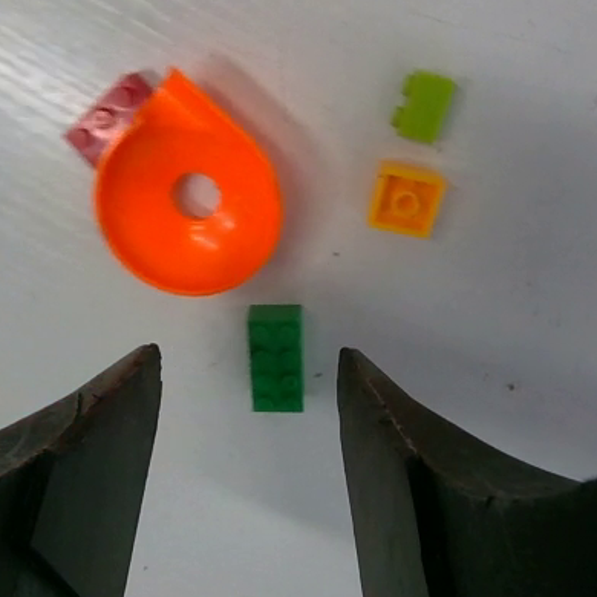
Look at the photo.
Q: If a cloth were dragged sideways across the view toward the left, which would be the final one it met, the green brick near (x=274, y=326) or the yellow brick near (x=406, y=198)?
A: the green brick
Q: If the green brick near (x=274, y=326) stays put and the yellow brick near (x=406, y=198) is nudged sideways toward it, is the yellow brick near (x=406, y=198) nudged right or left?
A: left
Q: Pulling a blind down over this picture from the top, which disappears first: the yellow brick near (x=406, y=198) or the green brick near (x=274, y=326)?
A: the yellow brick
